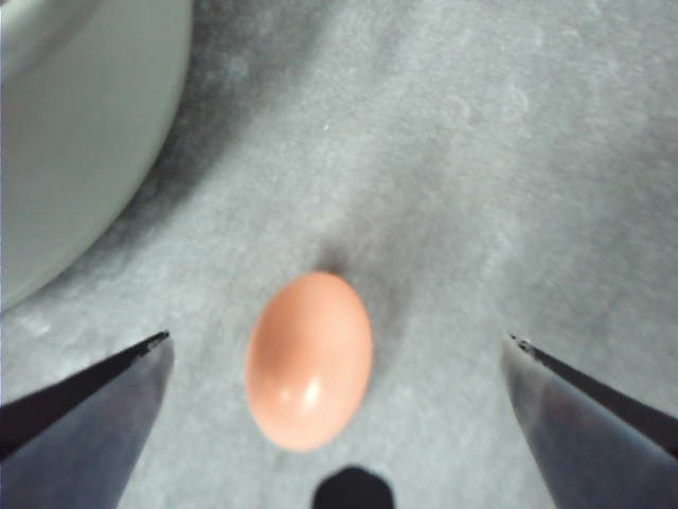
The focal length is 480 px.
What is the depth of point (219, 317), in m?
0.19
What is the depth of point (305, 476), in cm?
18.0
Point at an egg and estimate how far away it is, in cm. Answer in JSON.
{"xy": [309, 360], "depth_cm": 15.0}
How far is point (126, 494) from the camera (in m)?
0.18
